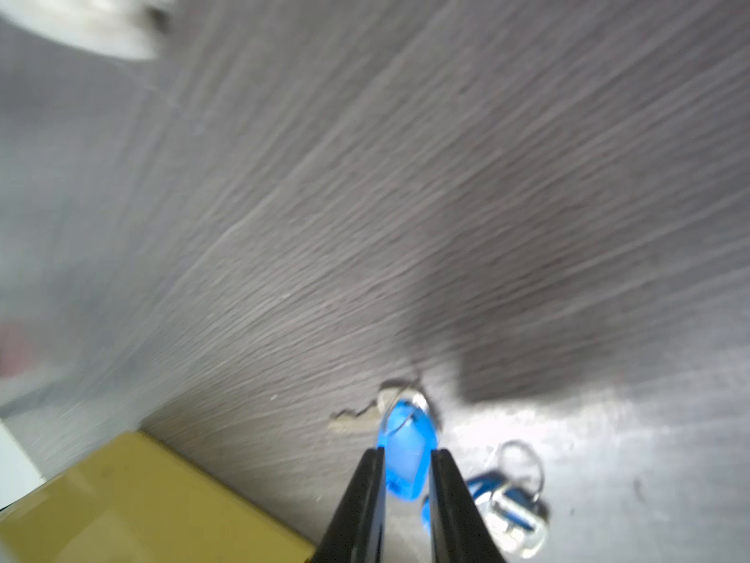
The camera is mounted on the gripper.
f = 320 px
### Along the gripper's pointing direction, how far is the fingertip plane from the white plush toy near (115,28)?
Looking down the gripper's axis, the fingertips are behind the white plush toy near (115,28) by 5.1 cm.

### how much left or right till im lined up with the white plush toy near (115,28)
The TCP must translate sideways to align with the white plush toy near (115,28), by 8.9 cm left.

